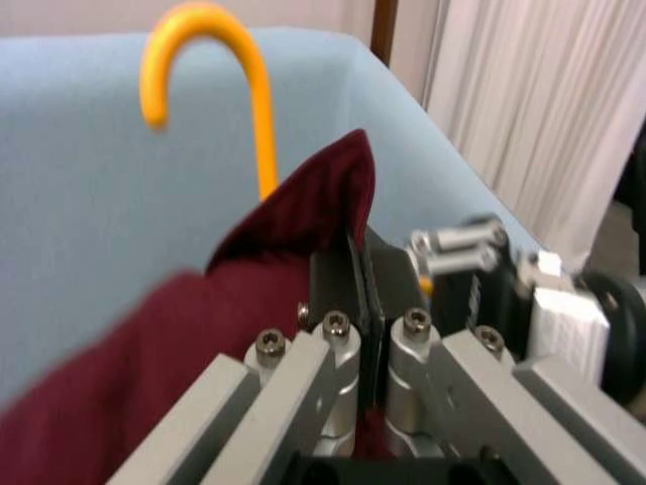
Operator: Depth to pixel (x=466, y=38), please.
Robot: 100.6 centimetres
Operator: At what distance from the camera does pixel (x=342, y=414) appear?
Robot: 9.4 centimetres
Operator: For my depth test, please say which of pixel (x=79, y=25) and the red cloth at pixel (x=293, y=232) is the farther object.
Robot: pixel (x=79, y=25)
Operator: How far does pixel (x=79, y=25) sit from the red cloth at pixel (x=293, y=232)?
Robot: 49.3 centimetres
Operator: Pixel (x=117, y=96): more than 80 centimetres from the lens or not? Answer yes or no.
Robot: no
